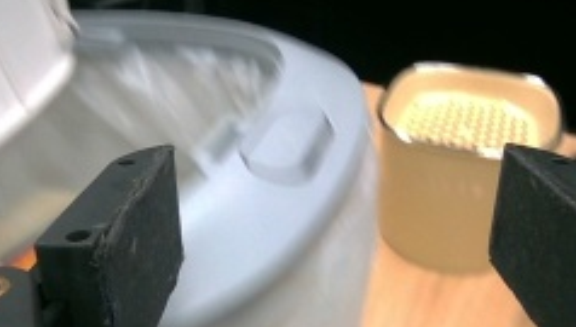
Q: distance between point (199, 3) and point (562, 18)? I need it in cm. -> About 110 cm
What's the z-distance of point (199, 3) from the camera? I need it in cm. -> About 174 cm
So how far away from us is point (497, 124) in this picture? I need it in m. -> About 0.45 m
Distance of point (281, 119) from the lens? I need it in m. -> About 0.18 m
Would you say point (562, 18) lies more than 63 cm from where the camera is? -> Yes
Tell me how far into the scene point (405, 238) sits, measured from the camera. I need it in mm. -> About 452 mm
